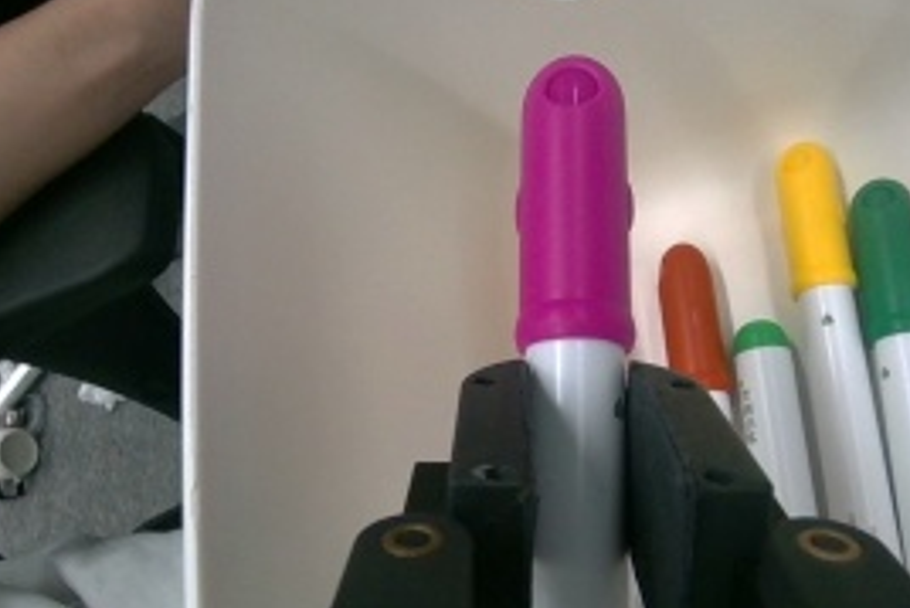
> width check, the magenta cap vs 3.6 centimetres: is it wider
no
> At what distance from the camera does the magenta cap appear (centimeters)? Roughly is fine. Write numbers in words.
ten centimetres
